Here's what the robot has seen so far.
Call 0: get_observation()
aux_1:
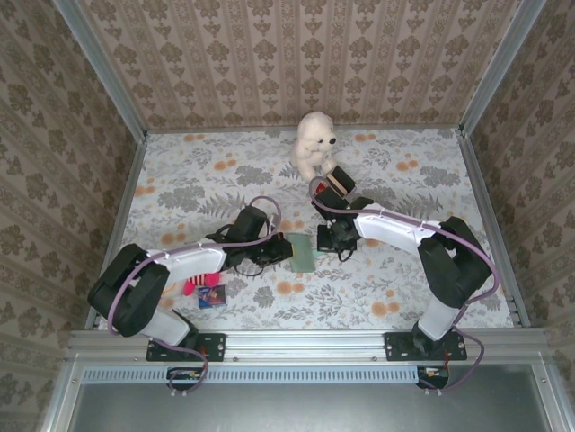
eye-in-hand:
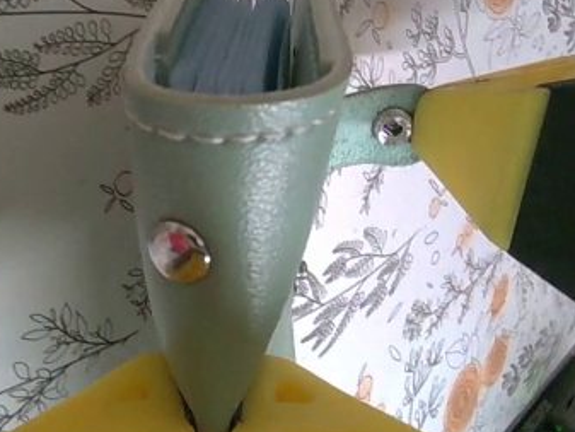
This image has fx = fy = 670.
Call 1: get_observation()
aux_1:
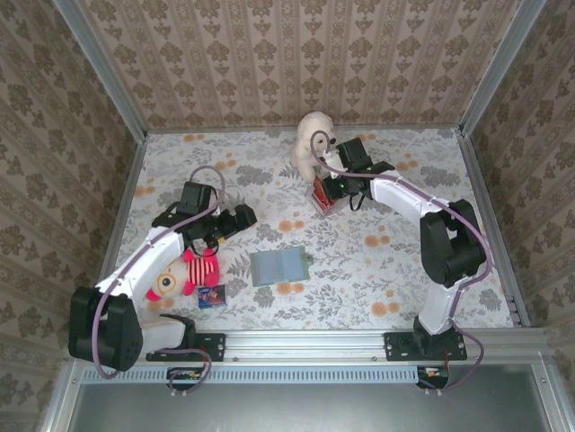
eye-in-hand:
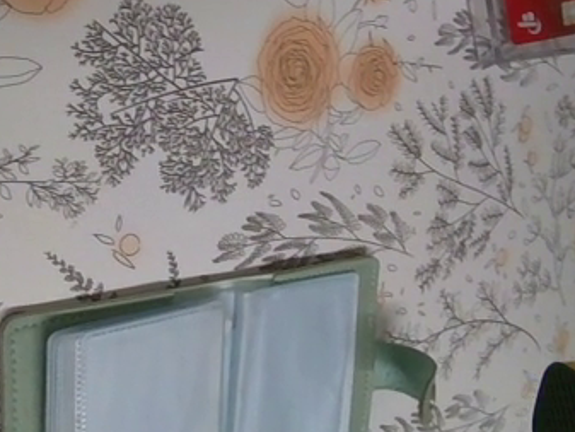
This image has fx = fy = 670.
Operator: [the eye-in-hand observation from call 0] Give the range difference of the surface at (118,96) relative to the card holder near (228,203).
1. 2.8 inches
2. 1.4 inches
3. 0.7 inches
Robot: 1
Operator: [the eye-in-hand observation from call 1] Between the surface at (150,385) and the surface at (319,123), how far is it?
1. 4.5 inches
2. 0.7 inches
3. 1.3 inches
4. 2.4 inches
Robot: 1
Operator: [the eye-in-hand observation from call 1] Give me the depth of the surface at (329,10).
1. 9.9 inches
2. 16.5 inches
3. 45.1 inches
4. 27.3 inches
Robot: 1
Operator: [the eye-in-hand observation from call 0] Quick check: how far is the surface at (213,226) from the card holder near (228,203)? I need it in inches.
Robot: 0.1 inches
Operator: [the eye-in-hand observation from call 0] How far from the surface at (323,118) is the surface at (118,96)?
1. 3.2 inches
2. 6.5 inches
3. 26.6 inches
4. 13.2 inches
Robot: 1
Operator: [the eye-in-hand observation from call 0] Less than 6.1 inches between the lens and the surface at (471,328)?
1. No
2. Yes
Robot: 1
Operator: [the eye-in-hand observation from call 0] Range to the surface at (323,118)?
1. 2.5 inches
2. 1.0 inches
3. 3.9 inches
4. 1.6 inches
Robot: 1
